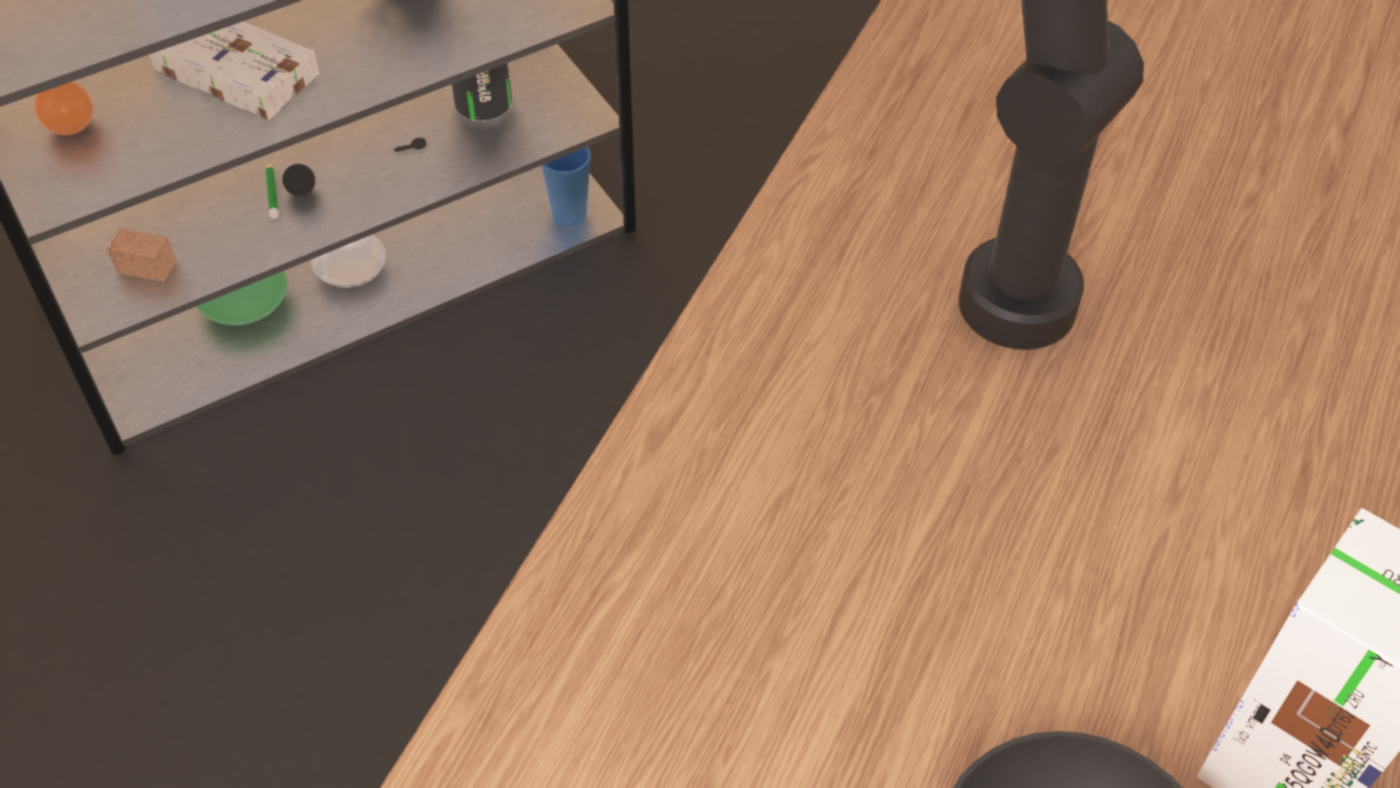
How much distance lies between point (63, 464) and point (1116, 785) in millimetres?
1482

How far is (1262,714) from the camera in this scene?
32.38 inches

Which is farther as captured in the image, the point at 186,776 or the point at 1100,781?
the point at 186,776

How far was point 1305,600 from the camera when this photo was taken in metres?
0.752

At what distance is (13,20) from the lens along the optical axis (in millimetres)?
1627

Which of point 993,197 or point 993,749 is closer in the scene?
point 993,749

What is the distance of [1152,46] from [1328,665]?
0.662 m

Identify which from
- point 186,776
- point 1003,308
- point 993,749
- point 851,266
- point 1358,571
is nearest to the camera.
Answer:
point 1358,571

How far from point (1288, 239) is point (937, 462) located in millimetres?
334

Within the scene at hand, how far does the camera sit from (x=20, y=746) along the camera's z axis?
173.3 cm

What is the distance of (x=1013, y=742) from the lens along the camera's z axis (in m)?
0.868

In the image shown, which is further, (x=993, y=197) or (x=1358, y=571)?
(x=993, y=197)

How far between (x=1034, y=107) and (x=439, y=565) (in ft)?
3.687

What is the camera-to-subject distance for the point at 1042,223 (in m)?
1.014

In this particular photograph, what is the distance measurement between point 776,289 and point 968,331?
0.135 metres

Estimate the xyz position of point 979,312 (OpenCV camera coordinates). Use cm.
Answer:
(18.7, -5.4, 107.8)

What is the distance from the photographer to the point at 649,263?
217.2cm

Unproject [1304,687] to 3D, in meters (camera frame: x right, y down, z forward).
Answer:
(0.295, 0.143, 0.786)

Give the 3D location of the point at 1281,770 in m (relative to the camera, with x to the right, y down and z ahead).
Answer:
(0.304, 0.197, 0.842)

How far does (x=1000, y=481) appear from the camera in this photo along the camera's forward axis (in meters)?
1.023

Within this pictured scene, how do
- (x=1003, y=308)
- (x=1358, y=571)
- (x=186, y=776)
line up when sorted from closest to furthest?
(x=1358, y=571) → (x=1003, y=308) → (x=186, y=776)

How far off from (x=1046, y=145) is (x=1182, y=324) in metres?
0.222

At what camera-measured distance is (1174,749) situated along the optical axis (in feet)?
2.985
